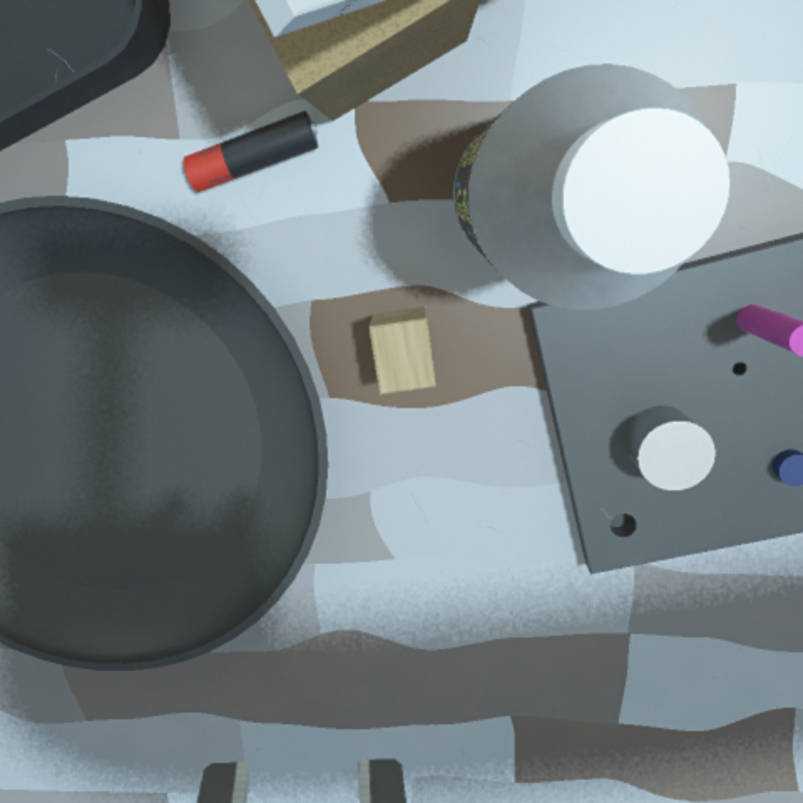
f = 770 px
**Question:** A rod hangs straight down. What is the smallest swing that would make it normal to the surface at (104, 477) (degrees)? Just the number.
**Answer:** 0

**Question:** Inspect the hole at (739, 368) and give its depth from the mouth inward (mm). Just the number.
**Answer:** 8

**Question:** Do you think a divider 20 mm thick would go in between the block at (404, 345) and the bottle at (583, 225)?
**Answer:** yes

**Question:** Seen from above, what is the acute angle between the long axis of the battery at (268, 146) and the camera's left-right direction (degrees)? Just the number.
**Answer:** 18

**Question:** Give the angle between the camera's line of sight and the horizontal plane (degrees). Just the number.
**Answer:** 74

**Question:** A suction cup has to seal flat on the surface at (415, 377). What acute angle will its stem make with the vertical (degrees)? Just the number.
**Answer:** 0

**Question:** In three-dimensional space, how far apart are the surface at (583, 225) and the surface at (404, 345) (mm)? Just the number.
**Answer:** 137

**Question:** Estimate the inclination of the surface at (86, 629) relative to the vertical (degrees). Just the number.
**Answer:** 59

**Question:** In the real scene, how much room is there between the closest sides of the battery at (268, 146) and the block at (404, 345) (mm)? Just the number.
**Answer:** 67

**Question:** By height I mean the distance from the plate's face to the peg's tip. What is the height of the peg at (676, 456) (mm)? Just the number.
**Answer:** 21

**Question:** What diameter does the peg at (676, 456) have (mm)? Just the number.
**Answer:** 27

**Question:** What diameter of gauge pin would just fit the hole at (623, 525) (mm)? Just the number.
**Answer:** 10

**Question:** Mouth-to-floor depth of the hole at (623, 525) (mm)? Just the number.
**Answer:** 10

